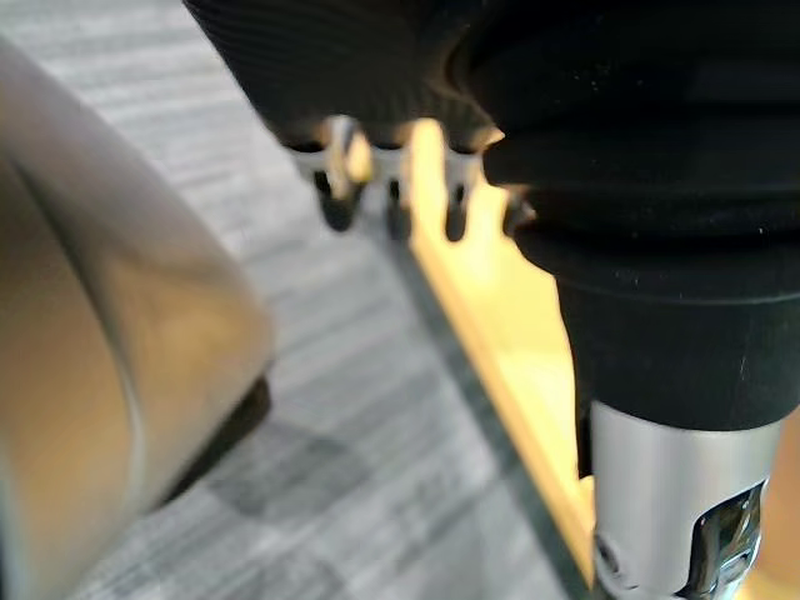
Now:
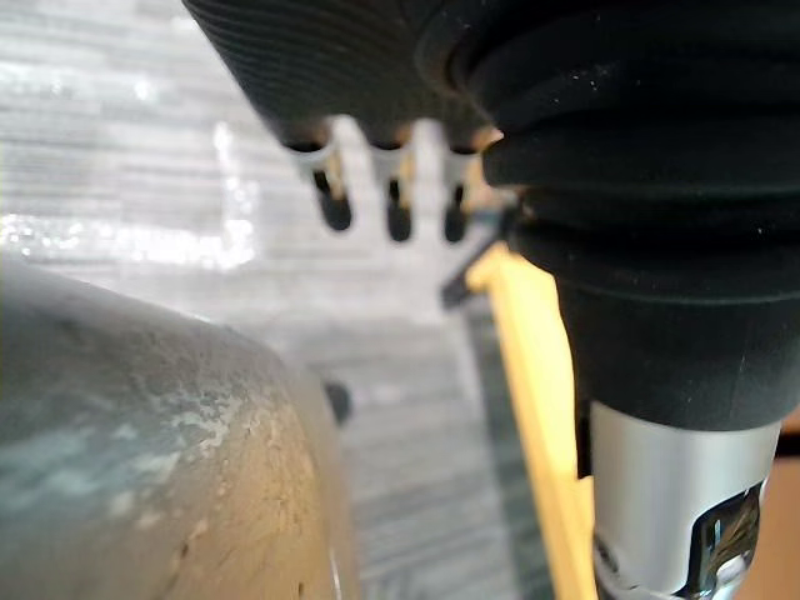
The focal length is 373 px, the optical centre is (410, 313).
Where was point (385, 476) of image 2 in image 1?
[330, 411]
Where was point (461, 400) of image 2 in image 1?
[389, 308]
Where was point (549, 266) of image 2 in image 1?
on the gripper
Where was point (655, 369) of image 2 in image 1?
on the gripper
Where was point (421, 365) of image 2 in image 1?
[334, 286]
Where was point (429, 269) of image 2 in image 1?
hidden
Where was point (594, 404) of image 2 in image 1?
on the gripper
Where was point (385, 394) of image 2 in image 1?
[303, 329]
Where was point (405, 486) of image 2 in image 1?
[355, 412]
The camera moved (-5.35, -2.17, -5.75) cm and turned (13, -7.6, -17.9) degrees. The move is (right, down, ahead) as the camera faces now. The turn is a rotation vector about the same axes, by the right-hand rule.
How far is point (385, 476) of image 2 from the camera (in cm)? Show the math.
Match in image 1: (330, 411)
Lens distortion: small
Without the rotation = (330, 411) rotated by (-13, 7.6, 17.9) degrees = (335, 479)
Shift in x = 335 − 385 = -50 px
Pixels from centre = 335 − 410 = -75 px
Depth = (focal length × move right − pixels from centre × move ahead) / shift = (373 × (-5.35) − (-75) × (-5.75)) / (-50) = (-1995.55 − 431.25) / (-50) = -2426.8 / (-50) = 48.5 cm
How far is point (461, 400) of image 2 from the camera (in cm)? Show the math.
Match in image 1: (389, 308)
Lens distortion: small
Without the rotation = (389, 308) rotated by (-13, 7.6, 17.9) degrees = (427, 394)
Shift in x = 427 − 461 = -34 px
Pixels from centre = 427 − 410 = 17 px
Depth = (focal length × move right − pixels from centre × move ahead) / shift = (373 × (-5.35) − 17 × (-5.75)) / (-34) = (-1995.55 − (-97.75)) / (-34) = -1897.8 / (-34) = 55.8 cm
